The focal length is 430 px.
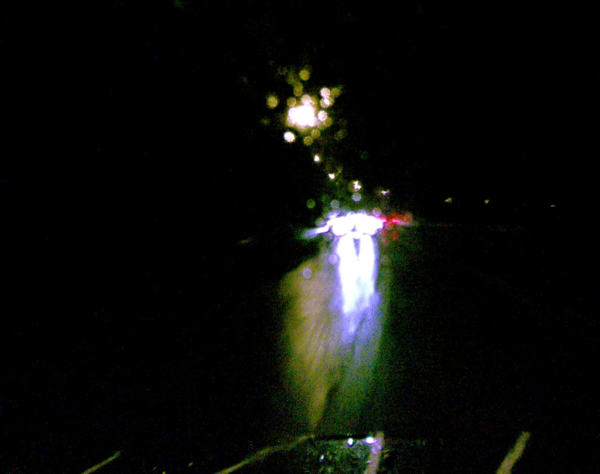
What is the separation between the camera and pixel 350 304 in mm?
8137

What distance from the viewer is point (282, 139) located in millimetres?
13347

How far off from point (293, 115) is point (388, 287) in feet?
21.7

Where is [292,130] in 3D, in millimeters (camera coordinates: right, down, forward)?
(-229, -3341, 13818)

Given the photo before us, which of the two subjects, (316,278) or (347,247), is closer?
(316,278)

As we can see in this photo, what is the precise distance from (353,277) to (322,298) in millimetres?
2770

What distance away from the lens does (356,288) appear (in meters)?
9.53

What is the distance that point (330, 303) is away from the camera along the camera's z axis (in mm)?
8263

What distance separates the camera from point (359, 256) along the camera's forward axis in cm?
1687

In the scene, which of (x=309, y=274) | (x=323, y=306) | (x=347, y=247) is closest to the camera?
(x=323, y=306)

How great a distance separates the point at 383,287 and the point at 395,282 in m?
0.64

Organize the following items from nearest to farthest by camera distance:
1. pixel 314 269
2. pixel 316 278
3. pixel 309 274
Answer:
1. pixel 316 278
2. pixel 309 274
3. pixel 314 269

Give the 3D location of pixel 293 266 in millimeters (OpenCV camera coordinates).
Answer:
(-192, 885, 13345)

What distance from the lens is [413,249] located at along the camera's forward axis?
718 inches

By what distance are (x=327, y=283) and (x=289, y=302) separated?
2.26 metres

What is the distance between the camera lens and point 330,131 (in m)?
36.6

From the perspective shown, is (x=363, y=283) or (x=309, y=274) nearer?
(x=363, y=283)

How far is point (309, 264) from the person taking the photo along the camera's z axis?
47.8ft

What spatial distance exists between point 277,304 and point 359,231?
24508 millimetres

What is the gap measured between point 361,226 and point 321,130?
9205mm

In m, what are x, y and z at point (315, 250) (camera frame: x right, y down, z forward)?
(0.62, 0.57, 18.28)

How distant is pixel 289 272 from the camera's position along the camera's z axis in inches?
492

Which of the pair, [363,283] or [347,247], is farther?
[347,247]
